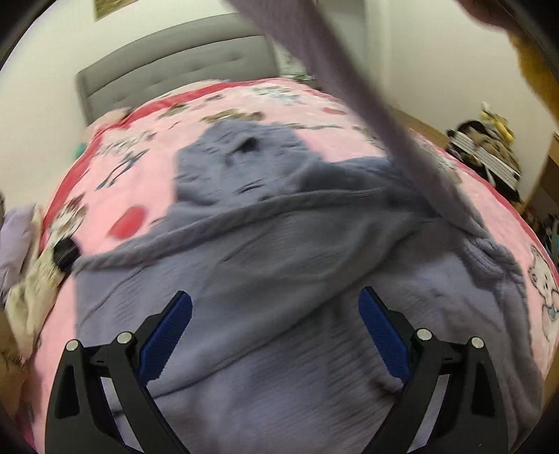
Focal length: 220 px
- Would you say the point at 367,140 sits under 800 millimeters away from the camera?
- Yes.
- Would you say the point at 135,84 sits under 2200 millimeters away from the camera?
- Yes.
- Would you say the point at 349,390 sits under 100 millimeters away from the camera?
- No.
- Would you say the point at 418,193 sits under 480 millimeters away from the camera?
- Yes.
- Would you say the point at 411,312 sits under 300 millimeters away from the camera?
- Yes.
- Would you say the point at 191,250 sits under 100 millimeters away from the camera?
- No.
